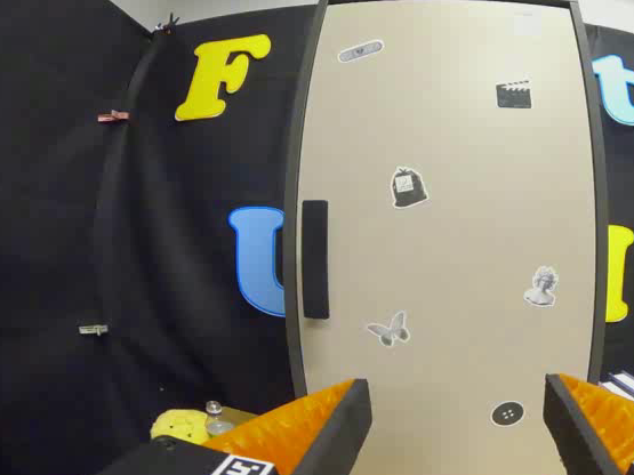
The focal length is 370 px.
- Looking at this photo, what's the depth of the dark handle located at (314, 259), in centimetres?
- 43.8 cm
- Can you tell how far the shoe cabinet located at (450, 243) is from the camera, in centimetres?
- 39.6 cm
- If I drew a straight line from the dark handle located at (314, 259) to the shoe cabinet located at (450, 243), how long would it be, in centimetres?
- 15.8 cm
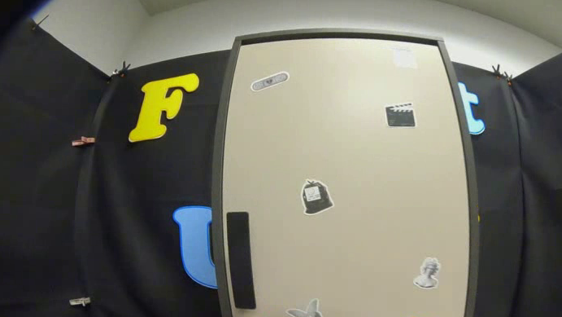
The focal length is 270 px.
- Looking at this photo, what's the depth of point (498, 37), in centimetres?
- 95.0 cm
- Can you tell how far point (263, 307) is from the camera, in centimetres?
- 31.5 cm
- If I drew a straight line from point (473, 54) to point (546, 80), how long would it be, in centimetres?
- 38.8 cm
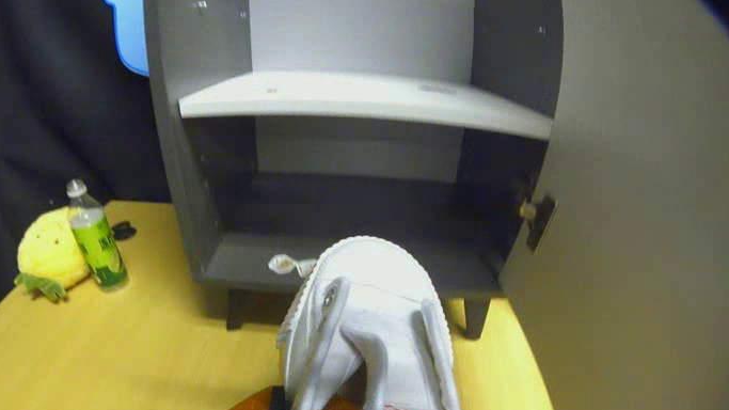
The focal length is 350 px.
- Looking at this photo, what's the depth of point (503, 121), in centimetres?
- 29.9 cm
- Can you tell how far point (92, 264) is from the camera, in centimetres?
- 40.4 cm
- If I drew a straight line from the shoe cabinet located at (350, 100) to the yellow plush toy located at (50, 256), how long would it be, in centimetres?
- 52.3 cm
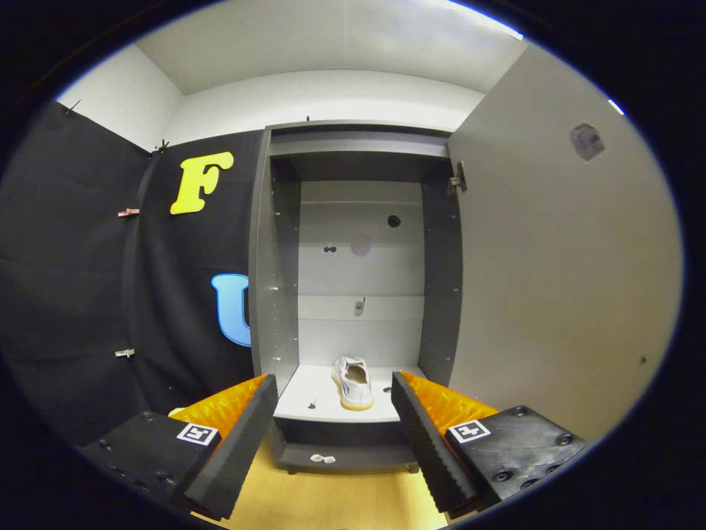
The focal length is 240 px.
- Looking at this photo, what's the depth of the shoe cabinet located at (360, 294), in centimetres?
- 64.3 cm
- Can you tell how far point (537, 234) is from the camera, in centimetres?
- 19.5 cm
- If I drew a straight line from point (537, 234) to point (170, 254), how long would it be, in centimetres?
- 104.0 cm
